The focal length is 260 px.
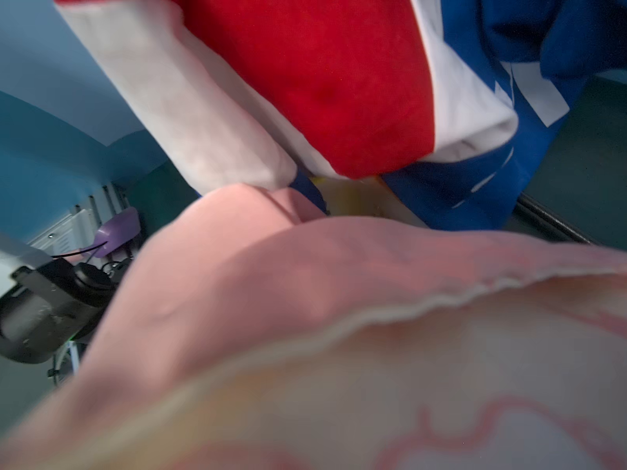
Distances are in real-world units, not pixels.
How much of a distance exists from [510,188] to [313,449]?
12.45 inches

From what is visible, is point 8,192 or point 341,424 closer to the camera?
point 341,424

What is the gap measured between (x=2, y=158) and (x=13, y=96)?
0.102 m

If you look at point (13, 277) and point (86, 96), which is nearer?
point (13, 277)

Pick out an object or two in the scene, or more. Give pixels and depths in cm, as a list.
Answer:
- white lettering [532,89]: 25.3 cm

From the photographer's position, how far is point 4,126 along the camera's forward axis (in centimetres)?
40.4

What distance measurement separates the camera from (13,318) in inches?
9.24

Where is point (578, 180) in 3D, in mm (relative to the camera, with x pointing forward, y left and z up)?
(353, -352, 68)

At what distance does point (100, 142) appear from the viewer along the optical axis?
1.611ft

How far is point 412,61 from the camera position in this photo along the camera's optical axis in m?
0.108

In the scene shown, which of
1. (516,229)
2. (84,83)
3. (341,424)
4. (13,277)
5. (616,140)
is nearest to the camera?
(341,424)

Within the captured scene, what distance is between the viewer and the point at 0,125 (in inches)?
15.80

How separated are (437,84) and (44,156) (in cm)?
63.9

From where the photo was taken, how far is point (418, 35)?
0.103m

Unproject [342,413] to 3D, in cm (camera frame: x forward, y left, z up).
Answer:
(7.0, -0.7, -4.3)

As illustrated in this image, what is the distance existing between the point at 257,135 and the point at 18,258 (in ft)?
0.901

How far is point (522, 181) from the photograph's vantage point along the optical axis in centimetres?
29.0

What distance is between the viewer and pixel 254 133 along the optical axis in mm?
133
